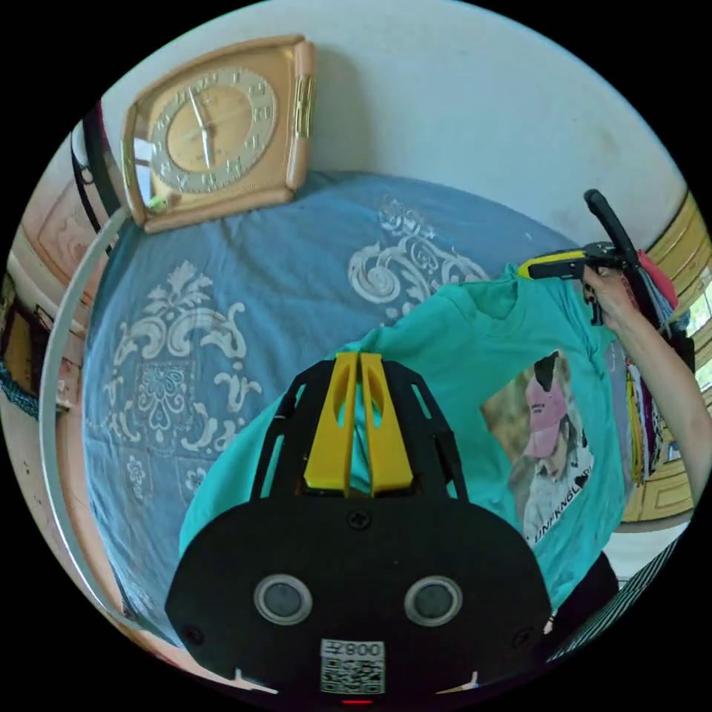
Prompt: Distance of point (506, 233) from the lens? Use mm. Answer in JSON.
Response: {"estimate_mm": 420}

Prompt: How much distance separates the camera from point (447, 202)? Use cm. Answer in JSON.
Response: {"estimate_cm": 41.6}

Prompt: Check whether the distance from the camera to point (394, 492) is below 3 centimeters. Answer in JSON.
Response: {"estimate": false}

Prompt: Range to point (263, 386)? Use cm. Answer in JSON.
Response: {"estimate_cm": 23.1}

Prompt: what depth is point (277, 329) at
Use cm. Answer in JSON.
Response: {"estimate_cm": 25.5}

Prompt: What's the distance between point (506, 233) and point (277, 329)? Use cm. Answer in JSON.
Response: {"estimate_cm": 61.8}

